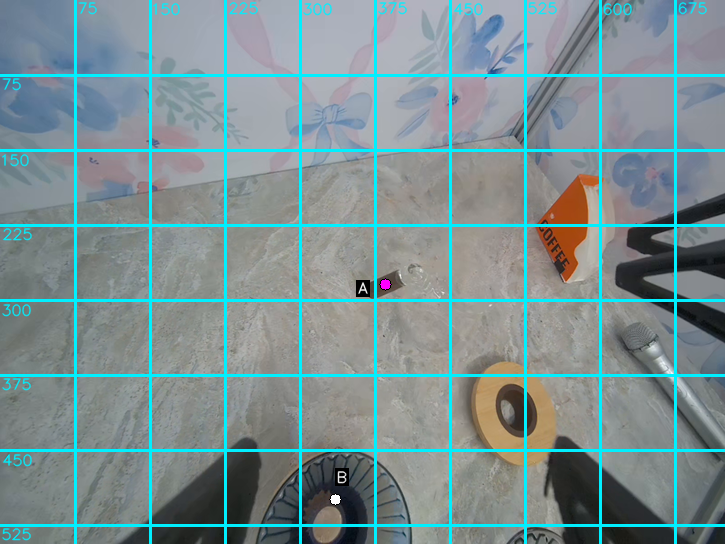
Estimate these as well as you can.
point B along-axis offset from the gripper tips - 8 cm.
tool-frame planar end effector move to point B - Left by 5 cm, down by 17 cm.
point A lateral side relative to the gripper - Left.
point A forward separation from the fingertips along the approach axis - 28 cm.
